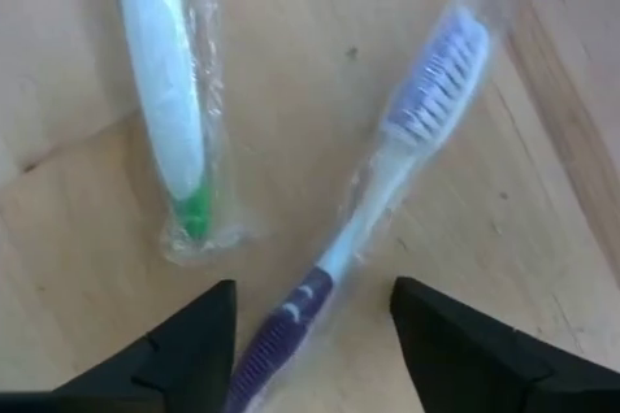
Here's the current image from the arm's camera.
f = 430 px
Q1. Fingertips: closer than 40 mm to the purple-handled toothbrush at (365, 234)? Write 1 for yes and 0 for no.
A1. 1

